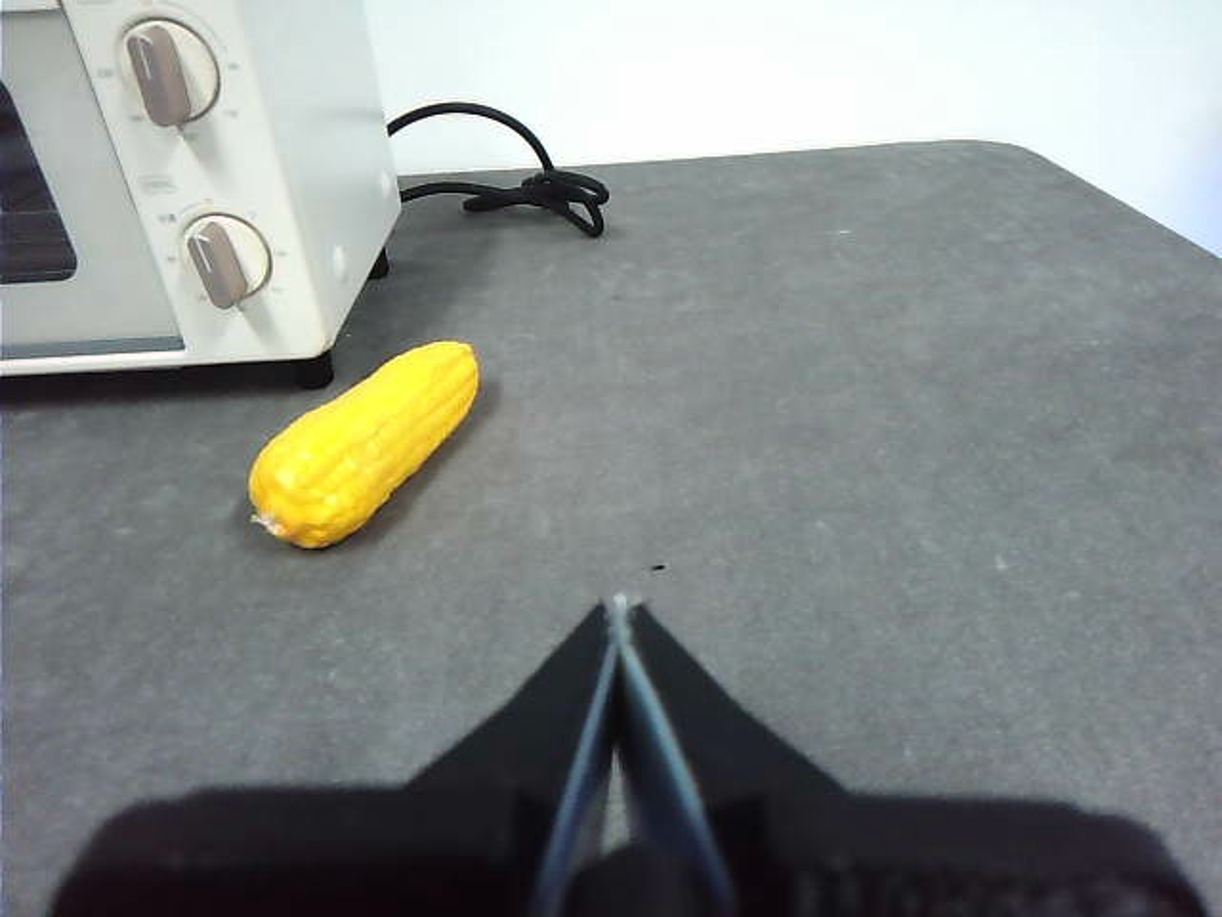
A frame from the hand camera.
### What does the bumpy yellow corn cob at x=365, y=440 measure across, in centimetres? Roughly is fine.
4 centimetres

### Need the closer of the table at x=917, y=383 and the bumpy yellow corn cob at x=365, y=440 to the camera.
the bumpy yellow corn cob

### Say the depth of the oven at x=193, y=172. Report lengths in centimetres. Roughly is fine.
35 centimetres

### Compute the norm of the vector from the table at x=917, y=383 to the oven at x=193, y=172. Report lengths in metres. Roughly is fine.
0.33 metres

